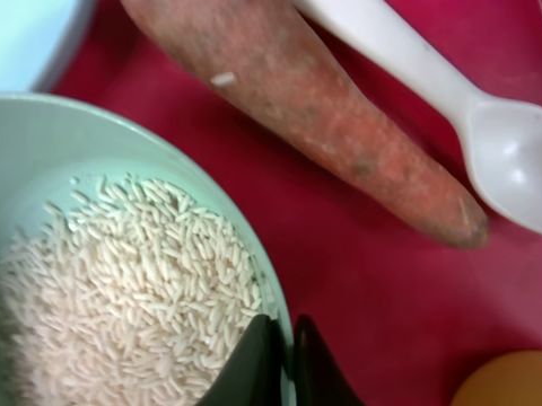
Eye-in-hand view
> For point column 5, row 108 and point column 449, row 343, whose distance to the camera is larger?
point column 449, row 343
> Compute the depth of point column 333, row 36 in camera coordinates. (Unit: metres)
approximately 0.110 metres
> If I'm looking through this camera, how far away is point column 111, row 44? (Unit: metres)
approximately 0.119 metres
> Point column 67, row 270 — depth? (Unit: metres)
approximately 0.126 metres
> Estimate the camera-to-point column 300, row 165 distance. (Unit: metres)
approximately 0.121 metres
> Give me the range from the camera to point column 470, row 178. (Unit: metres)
approximately 0.111 metres
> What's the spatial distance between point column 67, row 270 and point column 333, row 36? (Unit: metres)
approximately 0.116 metres
